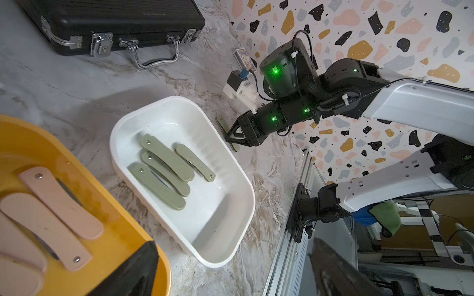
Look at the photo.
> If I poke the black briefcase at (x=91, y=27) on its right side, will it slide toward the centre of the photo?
no
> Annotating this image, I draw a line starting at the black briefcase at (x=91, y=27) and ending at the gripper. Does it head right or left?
right
